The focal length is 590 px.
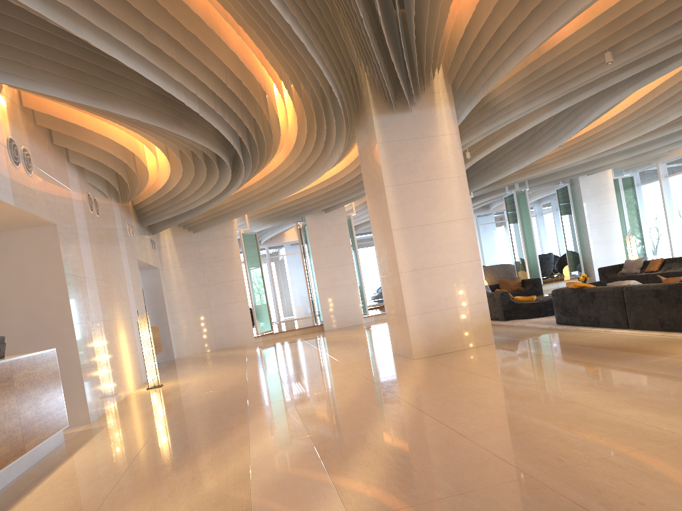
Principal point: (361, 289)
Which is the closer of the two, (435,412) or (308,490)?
(308,490)

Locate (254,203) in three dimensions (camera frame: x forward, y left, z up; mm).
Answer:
(14800, 2674, 2165)

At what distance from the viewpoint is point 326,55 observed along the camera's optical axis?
642 centimetres

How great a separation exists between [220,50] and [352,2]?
192 cm

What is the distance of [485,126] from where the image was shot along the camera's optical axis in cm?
1051

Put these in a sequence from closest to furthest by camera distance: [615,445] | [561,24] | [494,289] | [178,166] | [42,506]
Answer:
[615,445]
[42,506]
[561,24]
[178,166]
[494,289]

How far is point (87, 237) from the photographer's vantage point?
9071 mm

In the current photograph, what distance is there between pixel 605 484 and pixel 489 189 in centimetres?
1677

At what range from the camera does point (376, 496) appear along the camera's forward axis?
3.28m

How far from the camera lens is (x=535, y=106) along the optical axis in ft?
31.2

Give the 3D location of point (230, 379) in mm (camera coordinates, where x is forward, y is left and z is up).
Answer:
(9754, 2169, -1488)

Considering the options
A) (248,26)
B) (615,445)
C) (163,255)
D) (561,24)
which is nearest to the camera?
(615,445)

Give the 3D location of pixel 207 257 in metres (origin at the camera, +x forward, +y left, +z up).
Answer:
(17.48, 4.56, 0.94)

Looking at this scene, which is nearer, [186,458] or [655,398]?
[655,398]

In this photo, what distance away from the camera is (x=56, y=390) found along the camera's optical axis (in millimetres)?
6521

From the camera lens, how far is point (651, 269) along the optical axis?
554 inches

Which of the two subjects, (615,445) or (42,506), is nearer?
(615,445)

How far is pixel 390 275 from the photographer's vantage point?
8.90 m

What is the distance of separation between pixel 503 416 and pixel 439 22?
15.9 feet

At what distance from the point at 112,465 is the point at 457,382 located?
3.37 m

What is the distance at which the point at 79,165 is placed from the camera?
29.2 ft

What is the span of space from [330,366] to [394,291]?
160 centimetres

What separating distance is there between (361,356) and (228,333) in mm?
8635
